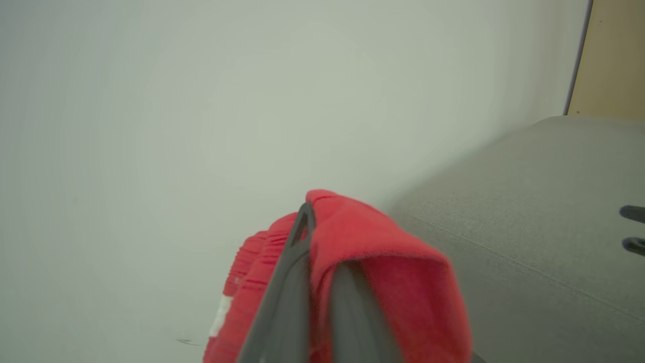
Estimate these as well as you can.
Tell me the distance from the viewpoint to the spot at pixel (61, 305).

Roughly 0.338 m

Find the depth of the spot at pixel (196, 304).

Roughly 0.463 m

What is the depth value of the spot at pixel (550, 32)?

Roughly 1.011 m

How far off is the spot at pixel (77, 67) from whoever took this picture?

Roughly 0.286 m

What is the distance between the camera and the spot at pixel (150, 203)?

Roughly 0.374 m

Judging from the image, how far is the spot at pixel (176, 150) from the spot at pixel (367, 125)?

Roughly 0.397 m

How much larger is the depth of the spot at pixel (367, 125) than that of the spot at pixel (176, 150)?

Roughly 0.203 m

